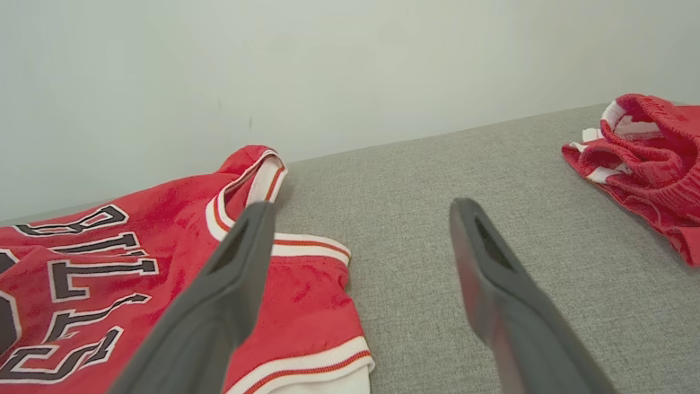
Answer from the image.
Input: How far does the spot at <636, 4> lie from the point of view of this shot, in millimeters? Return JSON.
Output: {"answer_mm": 538}
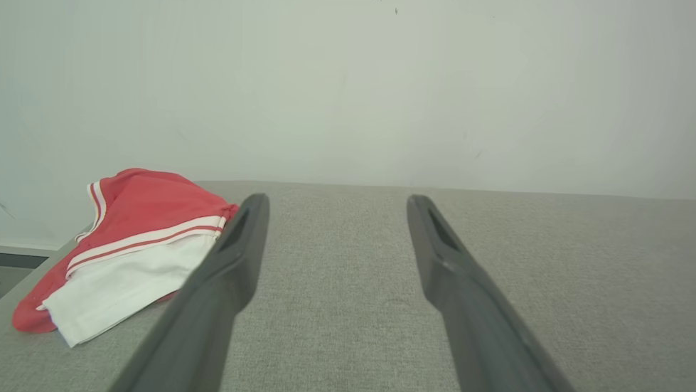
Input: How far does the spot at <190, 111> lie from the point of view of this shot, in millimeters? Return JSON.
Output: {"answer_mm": 634}
